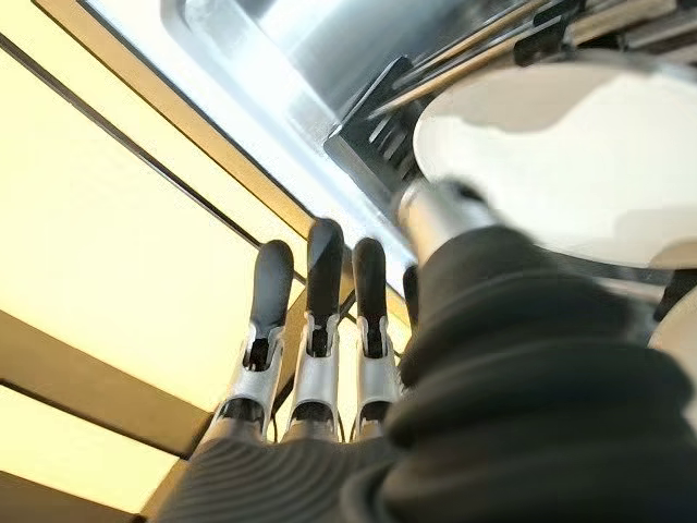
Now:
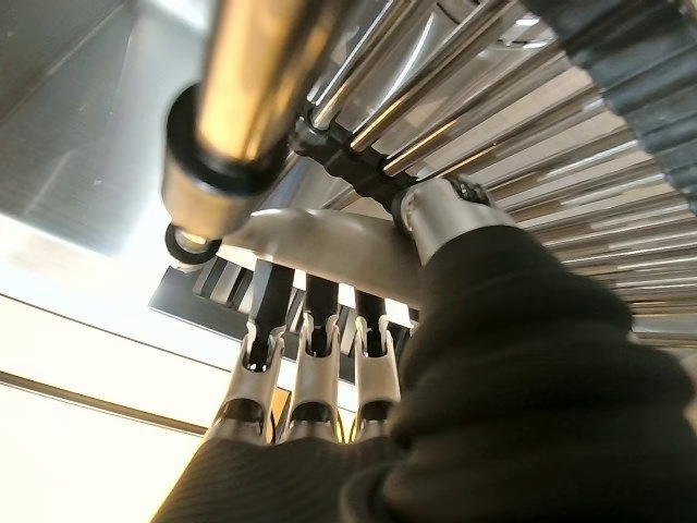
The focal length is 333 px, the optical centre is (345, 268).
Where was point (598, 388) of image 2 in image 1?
on the gripper
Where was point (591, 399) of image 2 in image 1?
on the gripper
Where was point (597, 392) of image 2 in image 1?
on the gripper
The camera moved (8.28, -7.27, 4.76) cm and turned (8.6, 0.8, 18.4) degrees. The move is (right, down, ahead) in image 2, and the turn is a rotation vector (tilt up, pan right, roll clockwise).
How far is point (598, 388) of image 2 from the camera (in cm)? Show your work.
Match in image 1: it moves with the camera, so can't triangulate
Estimated depth ≈ 4.4 cm
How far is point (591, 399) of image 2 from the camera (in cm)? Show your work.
Match in image 1: it moves with the camera, so can't triangulate
Estimated depth ≈ 4.3 cm
